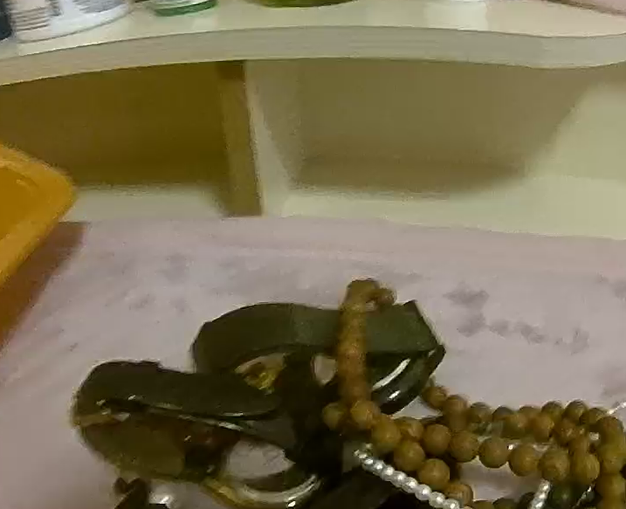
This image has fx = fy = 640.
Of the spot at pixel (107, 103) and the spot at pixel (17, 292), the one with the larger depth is the spot at pixel (107, 103).
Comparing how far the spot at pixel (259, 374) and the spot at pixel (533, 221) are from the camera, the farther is the spot at pixel (533, 221).
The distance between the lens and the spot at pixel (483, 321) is 236mm.
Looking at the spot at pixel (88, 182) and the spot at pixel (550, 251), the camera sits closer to the spot at pixel (550, 251).
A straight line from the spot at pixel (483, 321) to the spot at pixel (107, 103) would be 253mm long.
